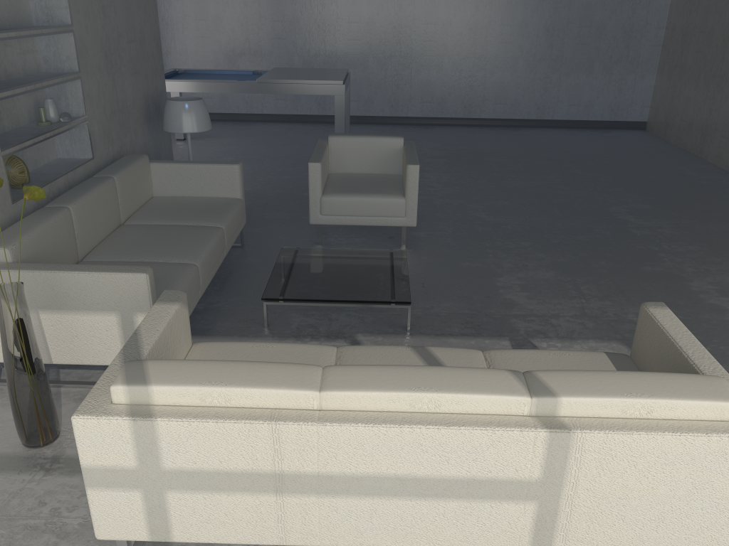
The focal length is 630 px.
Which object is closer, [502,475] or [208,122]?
[502,475]

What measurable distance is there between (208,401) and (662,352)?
59.7 inches

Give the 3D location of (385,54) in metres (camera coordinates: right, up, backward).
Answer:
(0.28, 2.91, -8.40)

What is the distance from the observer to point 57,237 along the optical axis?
9.73ft

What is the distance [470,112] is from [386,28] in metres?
1.59

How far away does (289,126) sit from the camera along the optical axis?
8.54 meters

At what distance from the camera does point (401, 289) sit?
3368mm

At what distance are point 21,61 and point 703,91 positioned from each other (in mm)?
6889

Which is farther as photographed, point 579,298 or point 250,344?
point 579,298

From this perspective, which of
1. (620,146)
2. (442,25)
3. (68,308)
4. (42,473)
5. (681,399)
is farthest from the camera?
(442,25)

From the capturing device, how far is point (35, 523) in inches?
82.4

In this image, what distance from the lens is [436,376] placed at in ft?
5.74

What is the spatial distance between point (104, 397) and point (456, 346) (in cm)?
188

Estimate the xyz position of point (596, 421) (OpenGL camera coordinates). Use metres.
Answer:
(0.62, -0.40, -1.68)

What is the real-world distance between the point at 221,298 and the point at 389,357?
1605 millimetres

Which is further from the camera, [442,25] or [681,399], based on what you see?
[442,25]

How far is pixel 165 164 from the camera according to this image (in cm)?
418

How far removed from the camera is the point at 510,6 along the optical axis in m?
8.12

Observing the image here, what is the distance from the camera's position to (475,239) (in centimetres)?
462

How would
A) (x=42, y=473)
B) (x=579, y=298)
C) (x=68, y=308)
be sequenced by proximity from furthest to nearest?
(x=579, y=298) → (x=68, y=308) → (x=42, y=473)

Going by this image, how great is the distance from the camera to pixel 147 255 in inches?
128

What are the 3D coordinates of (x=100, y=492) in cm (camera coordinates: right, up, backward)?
(-74, -61, -177)

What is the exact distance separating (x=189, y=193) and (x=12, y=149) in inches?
52.9
